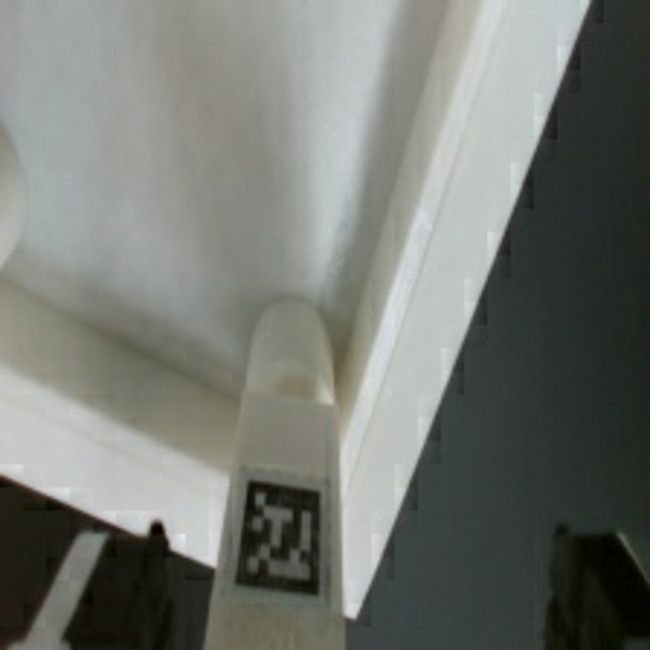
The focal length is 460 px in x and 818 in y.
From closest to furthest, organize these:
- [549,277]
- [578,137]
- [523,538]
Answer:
1. [578,137]
2. [549,277]
3. [523,538]

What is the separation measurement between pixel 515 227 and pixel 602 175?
3.5cm

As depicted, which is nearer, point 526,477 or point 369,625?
point 526,477

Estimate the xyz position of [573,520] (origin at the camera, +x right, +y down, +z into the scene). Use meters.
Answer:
(0.143, 0.066, 0.270)

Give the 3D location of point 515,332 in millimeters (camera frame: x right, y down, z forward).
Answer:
(88, 3, 218)

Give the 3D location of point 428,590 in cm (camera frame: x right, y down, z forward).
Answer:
(6.3, 9.7, 29.3)

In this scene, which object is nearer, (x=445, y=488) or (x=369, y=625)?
(x=445, y=488)

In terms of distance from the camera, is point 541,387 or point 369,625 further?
point 369,625

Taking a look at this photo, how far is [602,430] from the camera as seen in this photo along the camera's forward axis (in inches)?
9.60

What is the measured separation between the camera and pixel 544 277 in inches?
8.15

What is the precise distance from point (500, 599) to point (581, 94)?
0.20 m

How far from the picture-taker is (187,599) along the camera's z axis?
0.947 ft

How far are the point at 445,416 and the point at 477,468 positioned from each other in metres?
0.03

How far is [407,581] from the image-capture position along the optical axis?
0.29m

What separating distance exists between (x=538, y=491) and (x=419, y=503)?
0.07 metres

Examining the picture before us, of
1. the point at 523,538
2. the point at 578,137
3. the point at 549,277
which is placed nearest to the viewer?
the point at 578,137

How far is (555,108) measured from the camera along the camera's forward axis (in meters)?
0.18

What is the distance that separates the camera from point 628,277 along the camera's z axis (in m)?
0.21

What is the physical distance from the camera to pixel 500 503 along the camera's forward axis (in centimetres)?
26.4

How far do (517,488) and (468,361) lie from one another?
67 mm

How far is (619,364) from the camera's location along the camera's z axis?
227mm

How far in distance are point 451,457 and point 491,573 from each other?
0.07 metres

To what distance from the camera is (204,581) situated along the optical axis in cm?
28.2
